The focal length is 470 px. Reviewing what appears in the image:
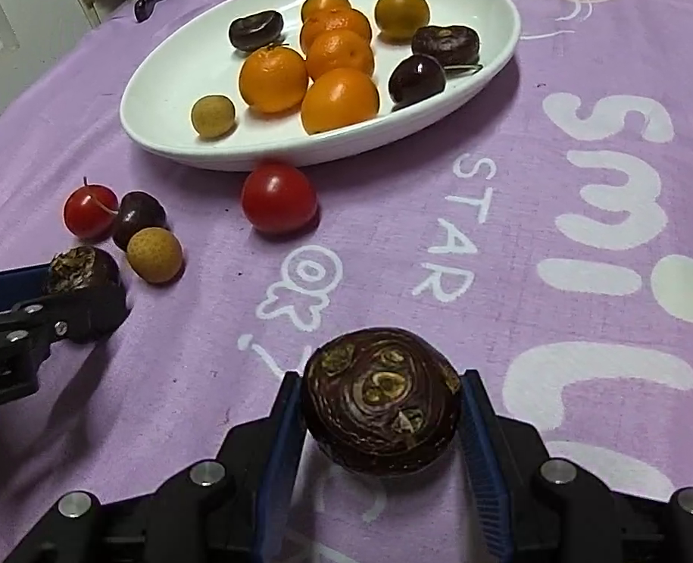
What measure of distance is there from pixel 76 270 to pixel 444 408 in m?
0.168

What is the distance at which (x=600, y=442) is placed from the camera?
0.122 meters

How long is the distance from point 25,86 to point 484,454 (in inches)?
61.12

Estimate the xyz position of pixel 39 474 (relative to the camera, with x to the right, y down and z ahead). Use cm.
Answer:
(-13.1, 8.1, 15.2)

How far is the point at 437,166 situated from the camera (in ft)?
0.689

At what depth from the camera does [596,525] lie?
0.058 meters

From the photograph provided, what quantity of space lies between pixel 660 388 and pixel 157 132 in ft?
0.924

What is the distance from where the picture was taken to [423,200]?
19.9 centimetres

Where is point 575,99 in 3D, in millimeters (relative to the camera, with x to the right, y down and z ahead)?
(125, -100, 220)

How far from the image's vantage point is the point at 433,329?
0.161m

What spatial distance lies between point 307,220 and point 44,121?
347mm

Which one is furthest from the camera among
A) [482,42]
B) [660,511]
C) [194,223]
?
[482,42]

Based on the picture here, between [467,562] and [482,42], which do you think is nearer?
[467,562]

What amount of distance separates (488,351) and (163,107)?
10.06 inches

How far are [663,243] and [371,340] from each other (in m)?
0.130

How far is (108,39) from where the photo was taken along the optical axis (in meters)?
0.486

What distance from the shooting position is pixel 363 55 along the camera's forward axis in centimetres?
22.9

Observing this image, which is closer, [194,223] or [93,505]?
[93,505]

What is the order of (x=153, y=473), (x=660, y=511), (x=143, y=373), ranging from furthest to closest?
(x=143, y=373), (x=153, y=473), (x=660, y=511)

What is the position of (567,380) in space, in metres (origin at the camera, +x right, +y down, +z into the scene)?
(0.071, 0.033, 0.137)

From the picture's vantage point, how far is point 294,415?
10.4cm

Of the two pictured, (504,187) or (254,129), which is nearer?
(504,187)

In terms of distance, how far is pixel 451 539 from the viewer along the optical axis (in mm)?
117
